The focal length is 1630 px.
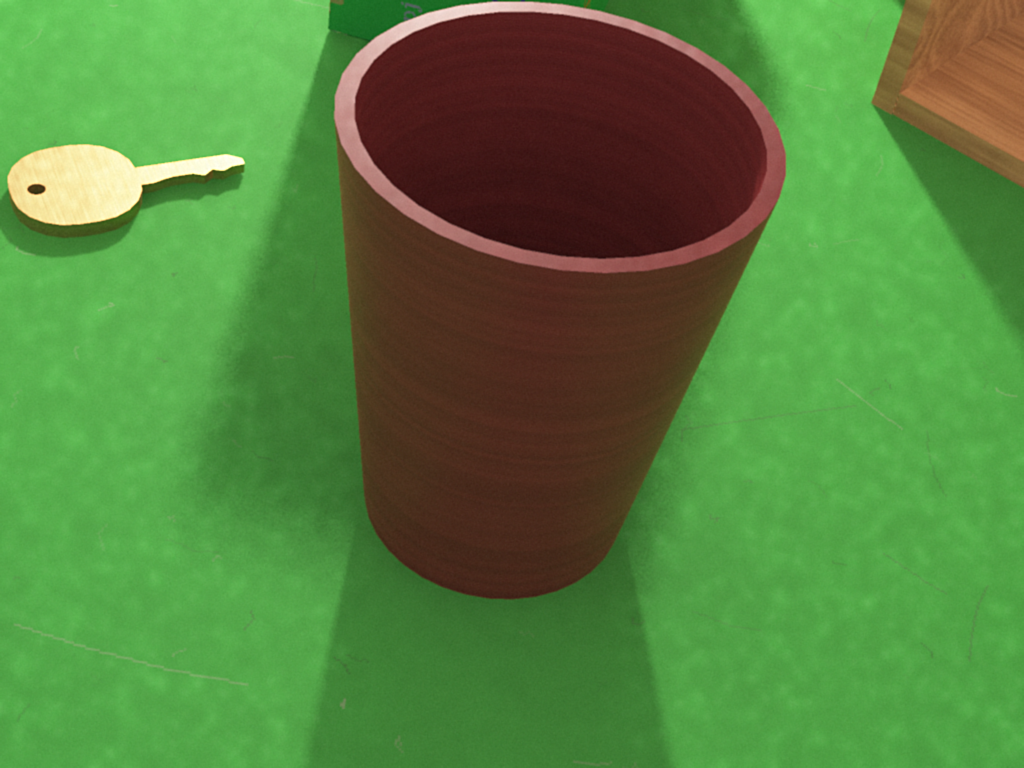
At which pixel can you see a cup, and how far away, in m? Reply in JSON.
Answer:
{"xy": [513, 342], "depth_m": 0.239}

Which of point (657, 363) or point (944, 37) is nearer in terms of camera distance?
point (657, 363)

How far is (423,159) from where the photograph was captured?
282 mm

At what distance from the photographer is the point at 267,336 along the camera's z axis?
1.099ft

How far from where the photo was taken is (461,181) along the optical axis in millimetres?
290

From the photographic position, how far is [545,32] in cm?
27.7

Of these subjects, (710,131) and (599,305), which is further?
(710,131)

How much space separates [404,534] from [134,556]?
4.8 cm

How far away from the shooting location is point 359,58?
0.844 ft

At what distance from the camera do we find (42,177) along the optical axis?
35.6cm

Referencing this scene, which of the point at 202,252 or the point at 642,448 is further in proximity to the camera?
the point at 202,252

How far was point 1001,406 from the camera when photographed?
0.350 m

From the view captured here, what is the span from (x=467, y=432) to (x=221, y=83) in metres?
0.172

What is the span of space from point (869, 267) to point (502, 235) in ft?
0.377

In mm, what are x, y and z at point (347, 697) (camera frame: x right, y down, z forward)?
(-28, 53, 275)

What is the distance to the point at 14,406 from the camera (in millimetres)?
312

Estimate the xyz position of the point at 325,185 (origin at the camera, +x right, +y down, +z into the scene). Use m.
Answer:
(-0.043, -0.045, 0.373)
